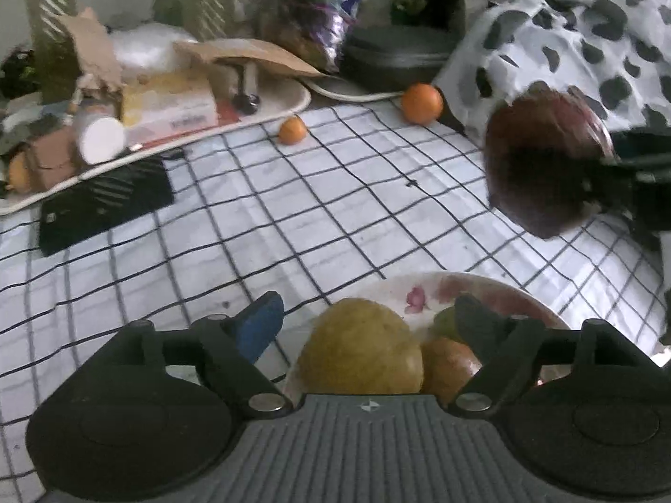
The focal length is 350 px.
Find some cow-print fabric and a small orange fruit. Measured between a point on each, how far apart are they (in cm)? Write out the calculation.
Cow-print fabric: pixel (645, 58), depth ≈ 44.0 cm
Small orange fruit: pixel (422, 101), depth ≈ 40.8 cm
Offset in the image plane ≈ 46.3 cm
Depth offset = 44.0 - 40.8 = 3.2 cm
Total distance = √(offset in the image plane² + depth offset²) = √(46.3² + 3.2²) = 46.4 cm
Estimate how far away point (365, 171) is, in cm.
34.7
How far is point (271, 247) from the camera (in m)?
0.26
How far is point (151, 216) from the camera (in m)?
0.26
